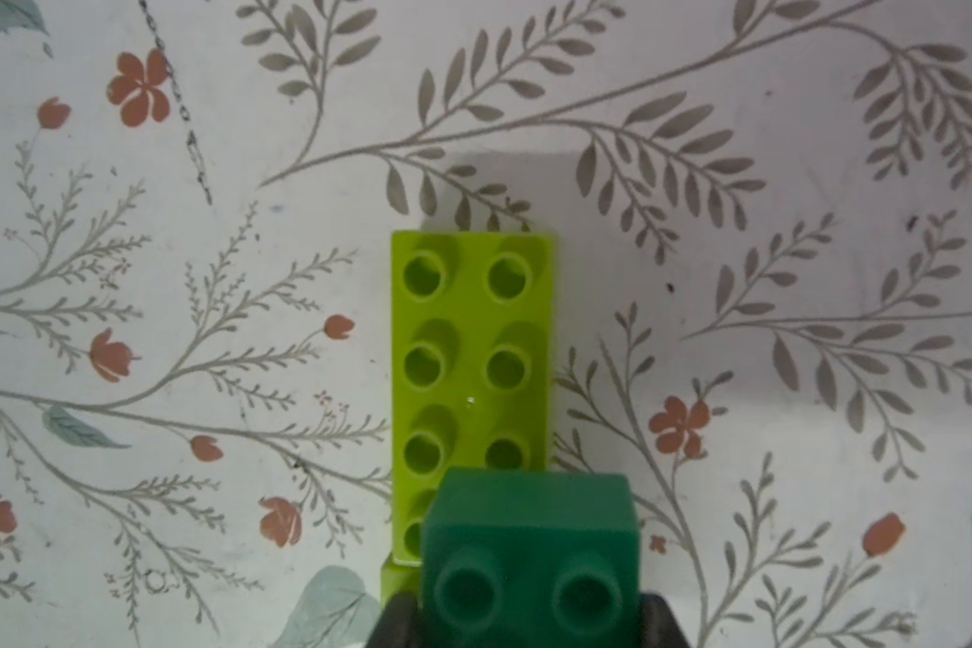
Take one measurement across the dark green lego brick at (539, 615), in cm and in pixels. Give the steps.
Physical span ≈ 3.0 cm
Opposite edges: (424, 613), (636, 617)
Span in pixels = √((636 − 424)² + (617 − 613)²) = 212 px
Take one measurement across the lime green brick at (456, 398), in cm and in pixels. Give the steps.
Physical span ≈ 3.1 cm
Opposite edges: (392, 398), (547, 398)
Span in pixels = 547 − 392 = 155 px
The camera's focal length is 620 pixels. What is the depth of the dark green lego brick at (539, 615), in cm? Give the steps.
Depth = focal length × physical span ÷ span in pixels = 620 × 3.0 ÷ 212 = 8.8 cm
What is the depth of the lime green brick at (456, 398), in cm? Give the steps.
Depth = focal length × physical span ÷ span in pixels = 620 × 3.1 ÷ 155 = 12.4 cm
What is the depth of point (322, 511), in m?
0.149
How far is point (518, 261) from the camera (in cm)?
11.8
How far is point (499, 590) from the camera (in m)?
0.083
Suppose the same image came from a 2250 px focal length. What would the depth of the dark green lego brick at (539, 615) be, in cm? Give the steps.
Depth = focal length × physical span ÷ span in pixels = 2250 × 3.0 ÷ 212 = 31.8 cm
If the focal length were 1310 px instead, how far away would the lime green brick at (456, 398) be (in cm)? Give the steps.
Depth = focal length × physical span ÷ span in pixels = 1310 × 3.1 ÷ 155 = 26.2 cm
